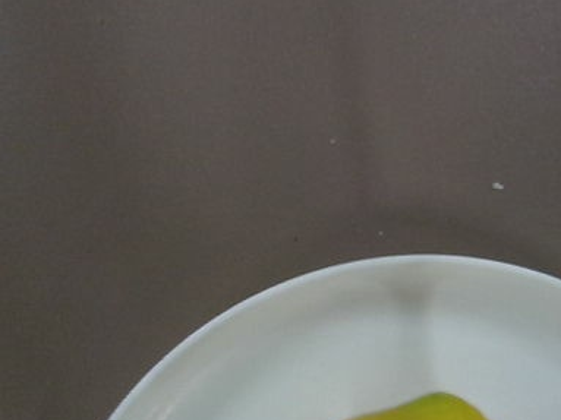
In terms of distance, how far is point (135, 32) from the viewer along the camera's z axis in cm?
18.8

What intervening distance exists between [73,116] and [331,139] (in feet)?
0.225

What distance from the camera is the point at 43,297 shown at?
0.609 ft

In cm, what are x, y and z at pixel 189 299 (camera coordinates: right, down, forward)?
(-2.4, 2.4, 18.4)

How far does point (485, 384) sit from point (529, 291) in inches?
1.10

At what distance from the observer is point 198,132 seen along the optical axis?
0.609ft

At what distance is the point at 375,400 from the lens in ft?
0.572

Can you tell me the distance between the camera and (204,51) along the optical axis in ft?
0.612

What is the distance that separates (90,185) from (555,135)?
0.415ft

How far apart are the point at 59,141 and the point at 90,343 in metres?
0.054

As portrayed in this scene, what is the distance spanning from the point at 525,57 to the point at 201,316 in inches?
4.44

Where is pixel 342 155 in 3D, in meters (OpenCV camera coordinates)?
(0.017, -0.015, 0.183)

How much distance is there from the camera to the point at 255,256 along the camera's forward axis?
183 millimetres

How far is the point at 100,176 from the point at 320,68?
2.57 inches

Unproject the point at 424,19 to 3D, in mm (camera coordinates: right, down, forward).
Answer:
(39, -52, 184)

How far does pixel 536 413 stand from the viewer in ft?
0.564

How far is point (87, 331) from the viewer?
0.185 metres

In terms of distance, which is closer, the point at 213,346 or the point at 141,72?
the point at 213,346

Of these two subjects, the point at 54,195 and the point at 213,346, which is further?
the point at 54,195

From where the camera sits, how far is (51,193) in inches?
7.35
